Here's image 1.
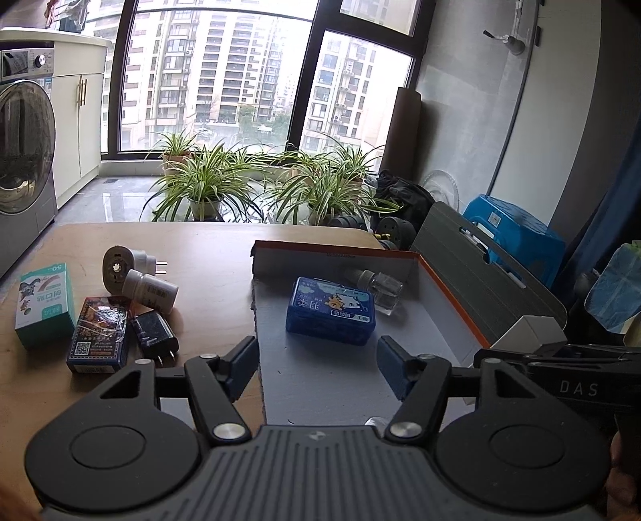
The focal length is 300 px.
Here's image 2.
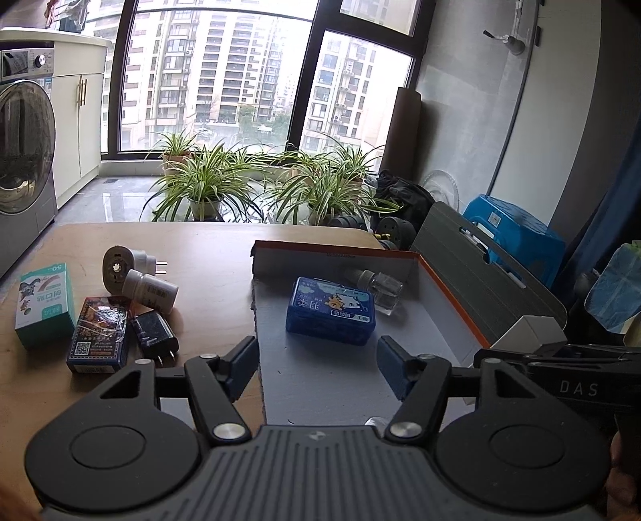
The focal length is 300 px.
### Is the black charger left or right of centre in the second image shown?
Left

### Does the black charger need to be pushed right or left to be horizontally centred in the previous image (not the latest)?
Right

